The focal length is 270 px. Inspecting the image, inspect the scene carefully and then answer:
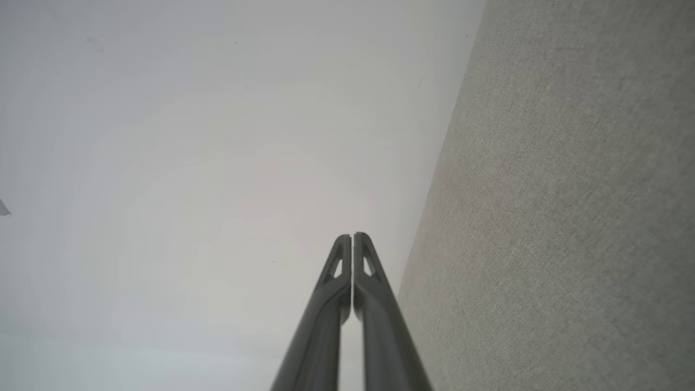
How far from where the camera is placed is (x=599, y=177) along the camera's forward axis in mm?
143

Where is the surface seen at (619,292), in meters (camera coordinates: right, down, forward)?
(0.137, 0.049, 0.129)

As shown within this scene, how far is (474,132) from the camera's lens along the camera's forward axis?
28.7cm

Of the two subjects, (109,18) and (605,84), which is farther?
(109,18)

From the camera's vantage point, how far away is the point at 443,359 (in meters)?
0.31

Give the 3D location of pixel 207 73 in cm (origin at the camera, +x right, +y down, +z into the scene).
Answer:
(-21.9, -19.1, 41.8)

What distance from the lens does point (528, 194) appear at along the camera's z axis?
0.20 metres

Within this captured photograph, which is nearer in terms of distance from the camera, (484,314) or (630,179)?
(630,179)

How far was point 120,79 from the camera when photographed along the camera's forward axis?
1.349 ft

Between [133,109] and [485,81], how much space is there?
520 millimetres

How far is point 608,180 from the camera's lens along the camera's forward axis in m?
0.14

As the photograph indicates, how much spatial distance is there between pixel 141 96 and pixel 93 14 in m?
0.13

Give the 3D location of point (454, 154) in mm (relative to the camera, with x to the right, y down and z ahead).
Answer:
(135, -50, 336)

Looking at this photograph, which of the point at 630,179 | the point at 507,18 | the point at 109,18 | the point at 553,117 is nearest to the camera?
the point at 630,179

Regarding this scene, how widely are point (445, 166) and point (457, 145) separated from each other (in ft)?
0.14

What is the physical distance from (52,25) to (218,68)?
0.857 ft

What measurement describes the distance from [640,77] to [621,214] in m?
0.07

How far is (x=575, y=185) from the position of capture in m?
0.16

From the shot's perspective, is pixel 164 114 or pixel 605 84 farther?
pixel 164 114

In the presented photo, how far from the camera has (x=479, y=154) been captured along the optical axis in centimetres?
27.0

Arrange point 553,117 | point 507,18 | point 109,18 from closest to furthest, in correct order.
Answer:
point 553,117, point 507,18, point 109,18

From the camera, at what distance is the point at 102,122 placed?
0.44 meters

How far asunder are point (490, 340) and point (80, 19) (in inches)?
26.66
